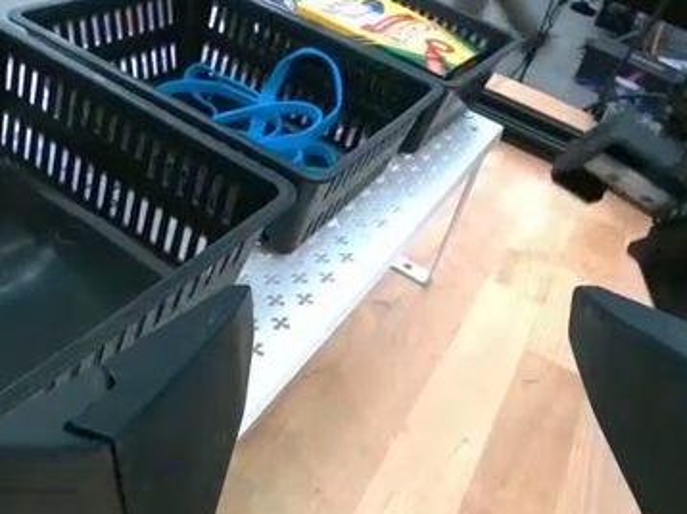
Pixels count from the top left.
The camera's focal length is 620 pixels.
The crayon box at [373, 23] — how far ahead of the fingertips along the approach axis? 27.0 cm.
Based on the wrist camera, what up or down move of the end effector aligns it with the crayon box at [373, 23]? 2.8 cm up.
